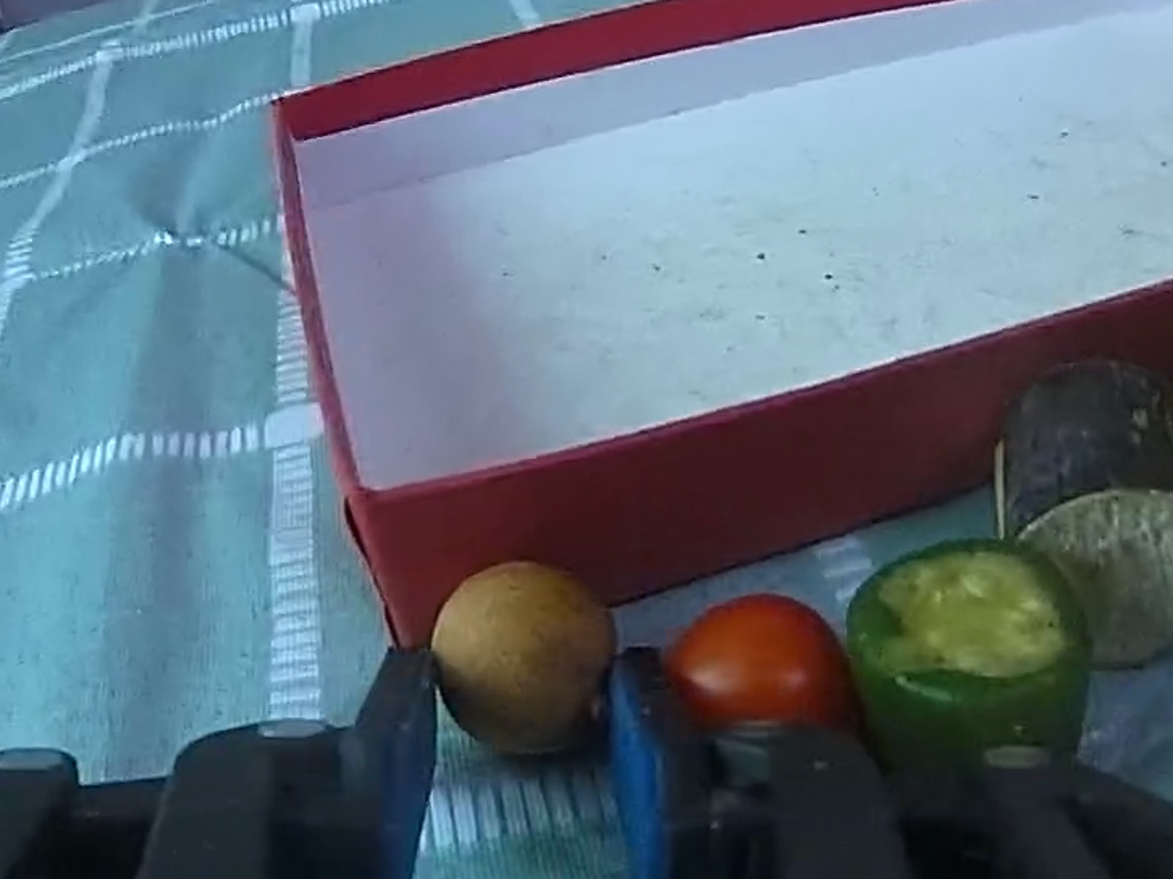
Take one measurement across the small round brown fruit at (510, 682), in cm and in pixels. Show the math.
True span ≈ 2.4 cm
Opposite edges: (491, 748), (545, 566)
Span in the image = √((545 - 491)² + (748 - 566)²) = 190 px
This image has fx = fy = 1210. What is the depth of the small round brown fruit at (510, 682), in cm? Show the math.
Distance = focal length · true span / span in the image = 1210 · 2.4 / 190 = 15.3 cm
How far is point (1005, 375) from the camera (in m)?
0.177
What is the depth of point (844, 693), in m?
0.143
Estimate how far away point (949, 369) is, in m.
0.174
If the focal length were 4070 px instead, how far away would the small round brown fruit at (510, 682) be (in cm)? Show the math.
Distance = focal length · true span / span in the image = 4070 · 2.4 / 190 = 51.4 cm
